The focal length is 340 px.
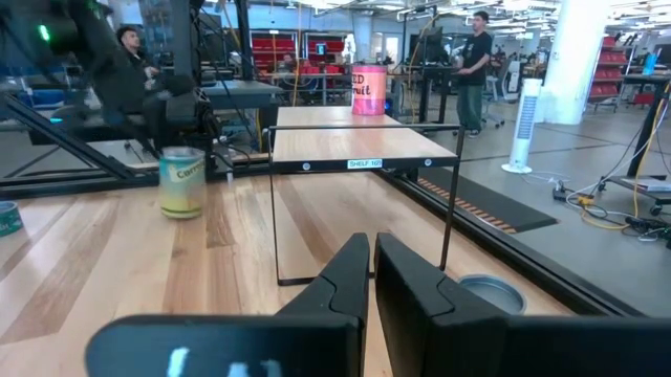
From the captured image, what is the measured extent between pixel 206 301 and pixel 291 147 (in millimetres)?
192

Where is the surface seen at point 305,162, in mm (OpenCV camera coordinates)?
(-35, -28, 343)

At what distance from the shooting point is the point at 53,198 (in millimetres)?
624

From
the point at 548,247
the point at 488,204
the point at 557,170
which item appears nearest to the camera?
the point at 548,247

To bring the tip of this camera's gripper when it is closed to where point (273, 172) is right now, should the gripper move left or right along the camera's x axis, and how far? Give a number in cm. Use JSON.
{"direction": "left", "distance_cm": 7.9}

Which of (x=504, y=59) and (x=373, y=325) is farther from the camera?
(x=504, y=59)

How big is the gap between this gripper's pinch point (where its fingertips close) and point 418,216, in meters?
0.47

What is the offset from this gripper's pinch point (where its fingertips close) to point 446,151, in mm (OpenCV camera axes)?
(106, -63, 271)

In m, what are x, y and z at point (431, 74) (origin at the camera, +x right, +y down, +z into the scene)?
(1.024, -1.320, 3.869)

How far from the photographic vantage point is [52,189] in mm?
632

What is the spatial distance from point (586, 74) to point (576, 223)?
279.9 cm

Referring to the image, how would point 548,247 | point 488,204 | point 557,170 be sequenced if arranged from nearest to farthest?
point 548,247
point 488,204
point 557,170

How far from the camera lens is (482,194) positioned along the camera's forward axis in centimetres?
266.4

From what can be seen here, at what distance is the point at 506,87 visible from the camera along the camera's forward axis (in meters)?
4.63

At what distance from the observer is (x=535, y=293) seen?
381 millimetres

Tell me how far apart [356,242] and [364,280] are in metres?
0.02

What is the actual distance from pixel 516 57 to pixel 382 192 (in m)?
4.72

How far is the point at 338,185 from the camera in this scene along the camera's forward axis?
0.70 m

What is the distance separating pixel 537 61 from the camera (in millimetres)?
4451

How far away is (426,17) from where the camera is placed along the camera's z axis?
12.939 feet

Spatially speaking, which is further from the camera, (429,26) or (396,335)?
(429,26)

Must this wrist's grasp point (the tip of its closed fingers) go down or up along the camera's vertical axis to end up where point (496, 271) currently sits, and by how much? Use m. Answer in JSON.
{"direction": "down", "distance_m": 0.080}

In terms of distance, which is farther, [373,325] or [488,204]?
[488,204]

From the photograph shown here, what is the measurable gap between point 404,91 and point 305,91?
3.678 ft

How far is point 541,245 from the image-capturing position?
197.1cm

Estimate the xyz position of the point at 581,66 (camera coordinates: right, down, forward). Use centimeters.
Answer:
(286.1, -148.8, 403.7)

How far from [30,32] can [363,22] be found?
4.07 meters
